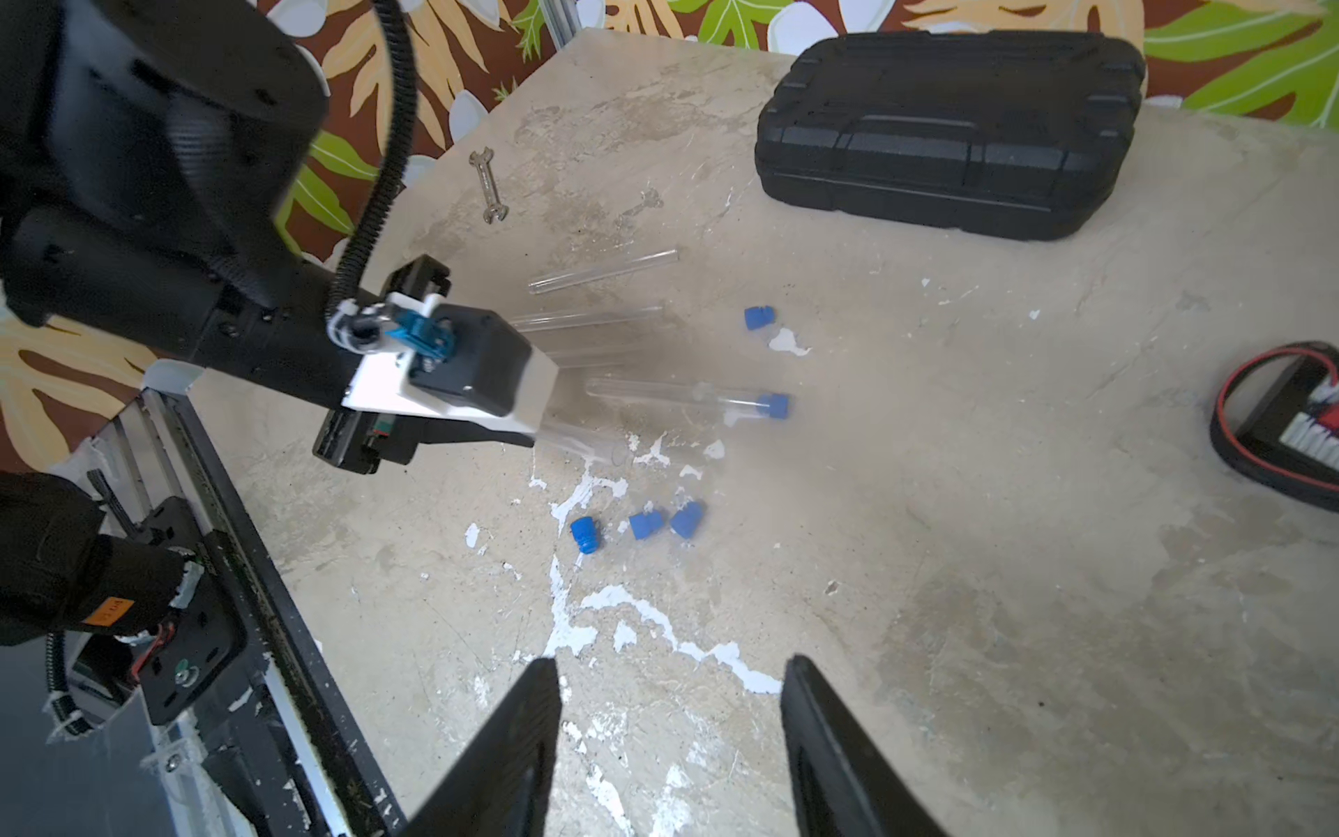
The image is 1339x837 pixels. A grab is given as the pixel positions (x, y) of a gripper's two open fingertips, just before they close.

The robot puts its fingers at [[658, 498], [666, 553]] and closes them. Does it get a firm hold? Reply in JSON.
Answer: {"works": false, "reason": "slips"}

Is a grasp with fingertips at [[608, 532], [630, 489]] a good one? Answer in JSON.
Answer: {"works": false, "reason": "misses"}

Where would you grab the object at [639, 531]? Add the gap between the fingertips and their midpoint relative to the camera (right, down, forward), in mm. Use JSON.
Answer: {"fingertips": [[646, 502], [652, 555]], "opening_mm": 35, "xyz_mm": [-12, 69, 316]}

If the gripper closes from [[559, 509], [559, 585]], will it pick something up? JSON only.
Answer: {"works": false, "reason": "misses"}

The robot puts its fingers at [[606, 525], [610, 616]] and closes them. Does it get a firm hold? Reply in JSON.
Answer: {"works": false, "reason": "slips"}

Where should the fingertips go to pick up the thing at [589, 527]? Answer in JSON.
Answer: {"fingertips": [[565, 548], [612, 531]]}

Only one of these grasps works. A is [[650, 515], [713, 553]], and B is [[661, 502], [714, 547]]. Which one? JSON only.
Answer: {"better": "B", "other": "blocked"}

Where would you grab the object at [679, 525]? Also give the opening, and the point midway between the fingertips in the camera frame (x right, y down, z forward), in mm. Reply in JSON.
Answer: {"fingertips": [[661, 561], [710, 481]], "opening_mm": 60, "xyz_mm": [13, 64, 313]}

